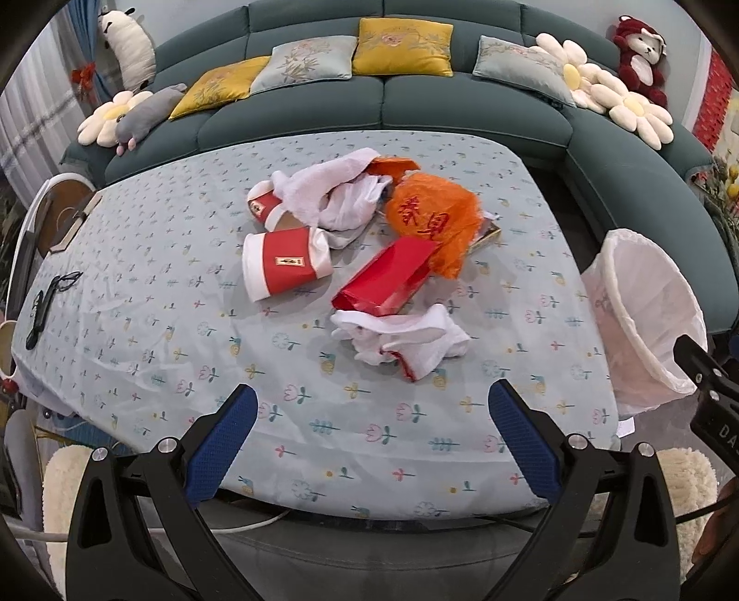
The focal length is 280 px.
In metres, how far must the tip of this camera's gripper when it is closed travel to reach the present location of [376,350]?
0.088

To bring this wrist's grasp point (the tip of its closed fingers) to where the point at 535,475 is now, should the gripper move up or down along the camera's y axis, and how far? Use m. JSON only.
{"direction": "down", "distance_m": 0.020}

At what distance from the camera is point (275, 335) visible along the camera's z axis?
10.21 inches

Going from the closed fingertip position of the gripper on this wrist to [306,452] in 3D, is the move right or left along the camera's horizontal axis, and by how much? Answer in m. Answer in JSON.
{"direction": "left", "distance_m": 0.051}

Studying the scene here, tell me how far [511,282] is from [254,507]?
0.337 m

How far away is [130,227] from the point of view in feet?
1.281

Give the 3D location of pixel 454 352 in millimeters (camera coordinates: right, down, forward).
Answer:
(72, 44, 235)

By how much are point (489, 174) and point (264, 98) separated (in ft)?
2.972

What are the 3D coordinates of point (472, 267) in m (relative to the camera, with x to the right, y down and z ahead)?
(0.110, -0.035, 0.291)

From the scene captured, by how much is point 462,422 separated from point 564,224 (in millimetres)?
1093

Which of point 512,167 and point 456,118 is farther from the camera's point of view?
point 456,118

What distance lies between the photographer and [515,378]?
224 millimetres

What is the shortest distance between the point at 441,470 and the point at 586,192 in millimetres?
921

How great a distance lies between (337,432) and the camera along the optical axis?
21.0cm

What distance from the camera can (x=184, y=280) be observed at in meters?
0.305

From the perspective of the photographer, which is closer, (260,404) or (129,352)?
(260,404)

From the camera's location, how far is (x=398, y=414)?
0.216 m

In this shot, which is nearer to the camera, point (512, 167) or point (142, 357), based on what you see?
point (142, 357)

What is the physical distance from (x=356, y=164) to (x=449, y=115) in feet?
2.216

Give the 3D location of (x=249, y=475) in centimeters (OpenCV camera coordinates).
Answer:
(-10.1, 14.5, 18.8)

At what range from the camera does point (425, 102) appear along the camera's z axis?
74.0 centimetres

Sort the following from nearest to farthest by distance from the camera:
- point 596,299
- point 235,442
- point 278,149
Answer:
1. point 235,442
2. point 596,299
3. point 278,149

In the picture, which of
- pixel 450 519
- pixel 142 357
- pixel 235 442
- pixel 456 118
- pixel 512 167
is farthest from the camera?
pixel 456 118

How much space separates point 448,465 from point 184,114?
1.443 m

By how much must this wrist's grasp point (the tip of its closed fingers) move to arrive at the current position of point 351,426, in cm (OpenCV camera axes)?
(-1.5, 6.6, 8.1)

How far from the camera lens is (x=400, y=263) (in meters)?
0.245

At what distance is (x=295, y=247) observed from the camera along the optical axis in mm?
281
